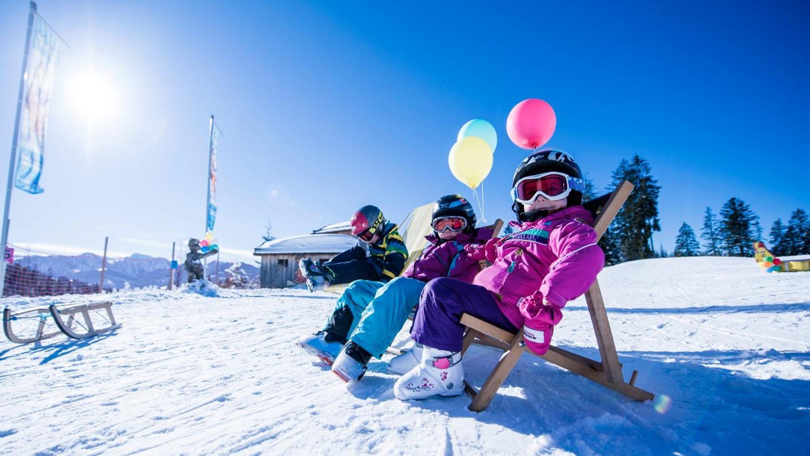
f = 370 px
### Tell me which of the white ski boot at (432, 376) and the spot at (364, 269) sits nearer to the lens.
The white ski boot at (432, 376), by the look of it.

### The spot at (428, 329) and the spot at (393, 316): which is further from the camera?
The spot at (393, 316) is more distant.

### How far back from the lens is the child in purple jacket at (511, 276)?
It's 1.138 meters away.

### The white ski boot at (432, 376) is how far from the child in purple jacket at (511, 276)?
0.389 meters or so.

